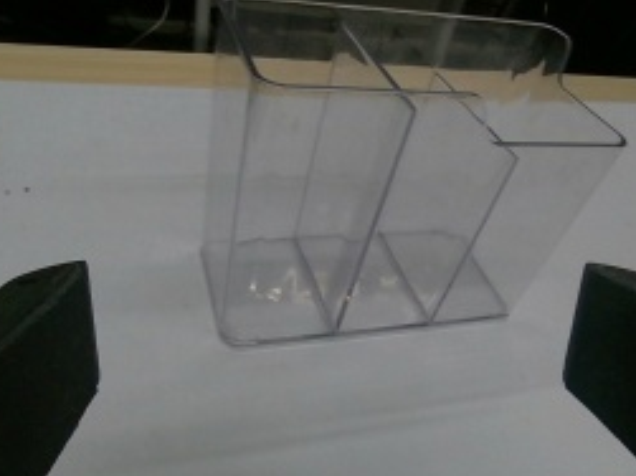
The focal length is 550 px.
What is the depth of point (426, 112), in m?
0.150
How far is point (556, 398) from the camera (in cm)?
21.2
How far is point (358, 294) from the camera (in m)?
0.202
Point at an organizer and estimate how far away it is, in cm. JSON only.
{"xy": [414, 158], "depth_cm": 16.1}
